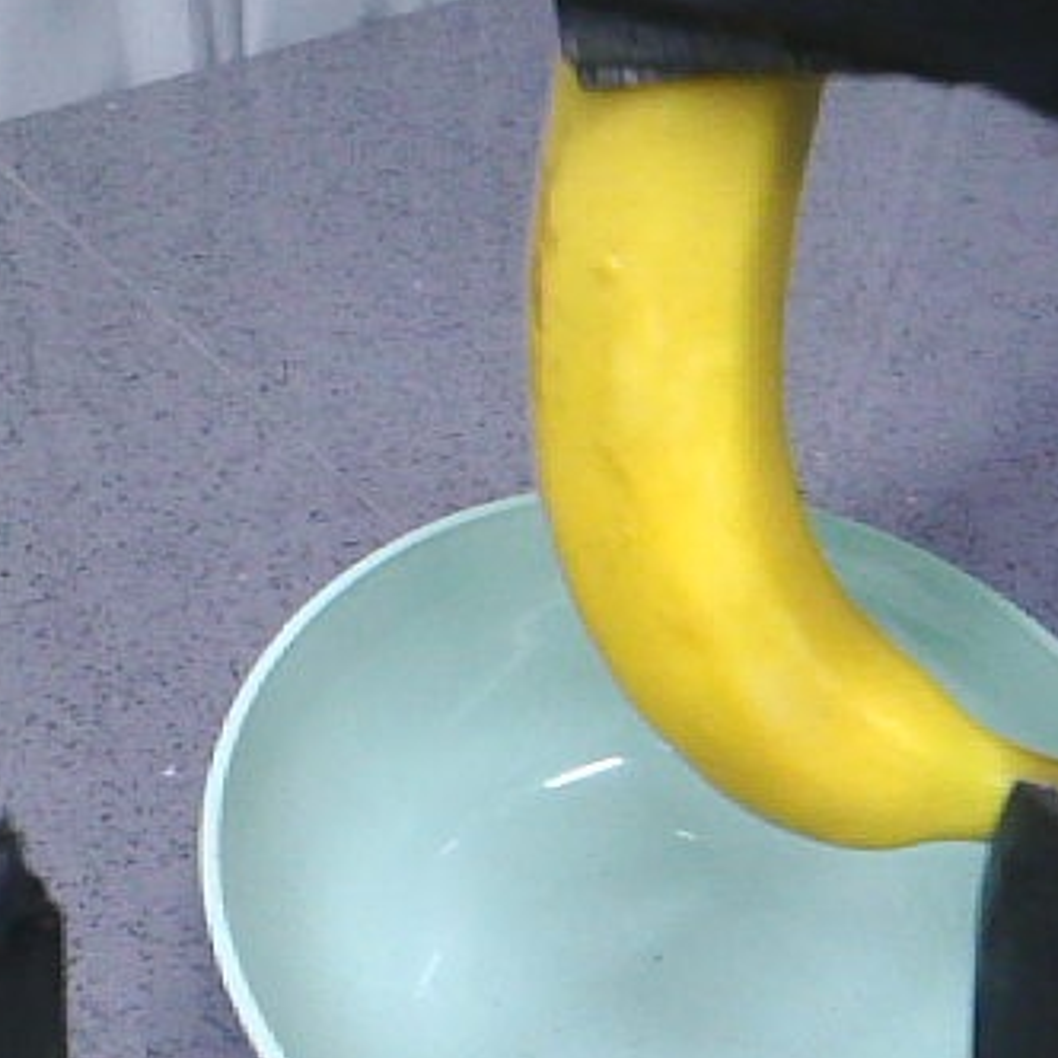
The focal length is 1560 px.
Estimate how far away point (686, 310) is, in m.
0.213
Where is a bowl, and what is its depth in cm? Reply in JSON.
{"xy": [619, 1040], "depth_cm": 36.3}
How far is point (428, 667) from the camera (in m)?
0.370
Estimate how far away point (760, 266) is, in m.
0.214
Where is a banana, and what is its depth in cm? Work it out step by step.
Position in the image: (721, 613)
Endpoints: (589, 91), (915, 842)
Size in pixels = √((915 - 589)² + (842 - 91)²) = 819 px
Actual size ≈ 11.9 cm
Depth = focal length × actual size / size in pixels = 1560 × 11.9 / 819 = 22.7 cm
